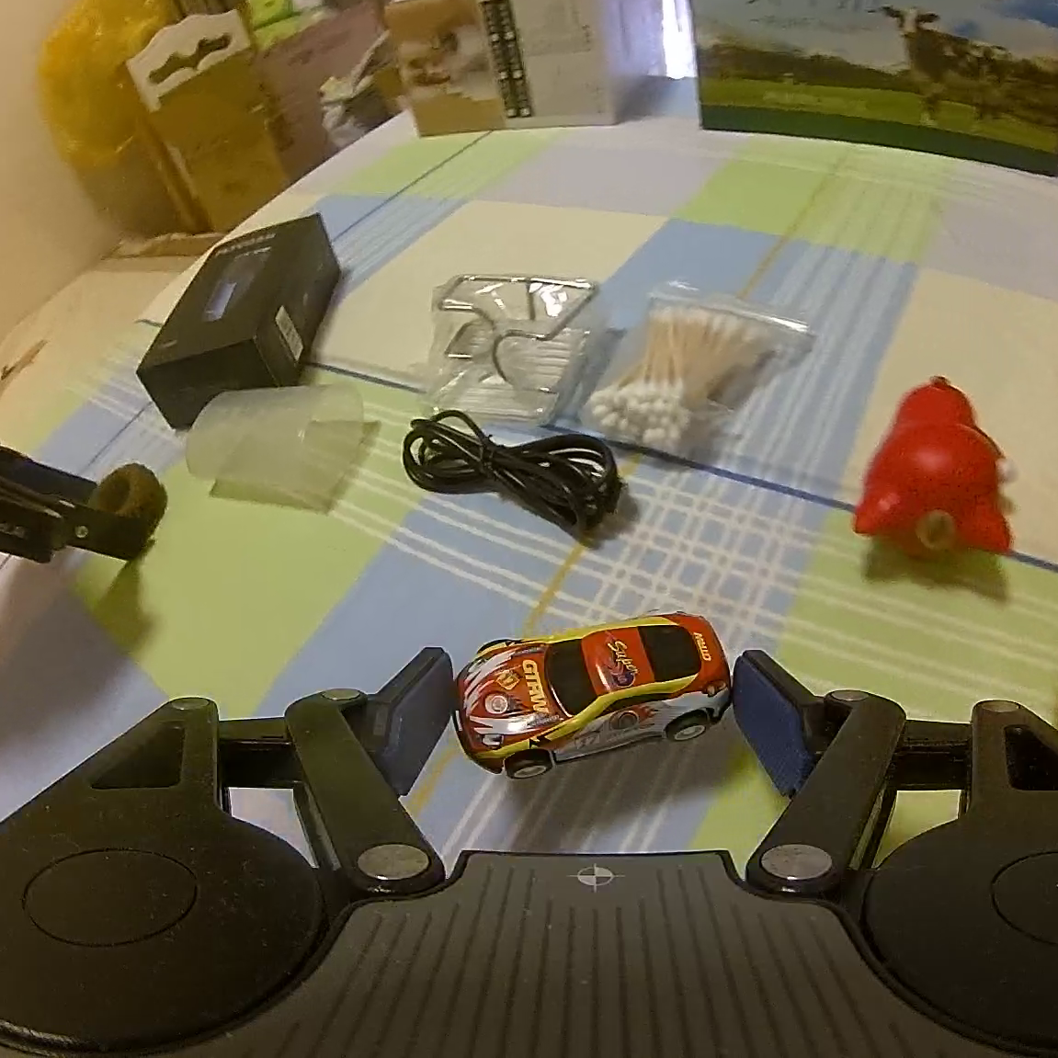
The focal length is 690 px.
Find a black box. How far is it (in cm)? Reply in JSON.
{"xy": [240, 329], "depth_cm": 29.2}
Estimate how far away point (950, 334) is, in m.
0.28
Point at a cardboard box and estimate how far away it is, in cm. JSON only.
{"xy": [521, 43], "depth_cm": 44.6}
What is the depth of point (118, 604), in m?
0.25
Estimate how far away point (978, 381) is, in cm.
26.0
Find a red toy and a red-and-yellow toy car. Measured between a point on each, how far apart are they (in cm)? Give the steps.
Red toy: at (929, 491), depth ≈ 18.8 cm
Red-and-yellow toy car: at (537, 703), depth ≈ 12.7 cm
Difference across the image ≈ 11.8 cm
Depth difference = 18.8 − 12.7 = 6.1 cm
Total distance = √(difference across the image² + depth difference²) = √(11.8² + 6.1²) = 13.3 cm
